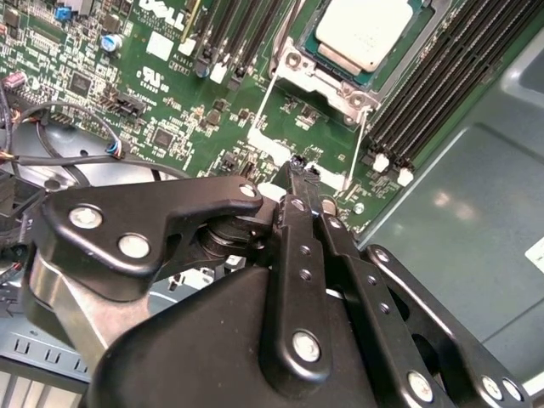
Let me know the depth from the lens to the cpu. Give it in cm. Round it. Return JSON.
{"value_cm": 18}
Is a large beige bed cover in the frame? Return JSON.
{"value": false}
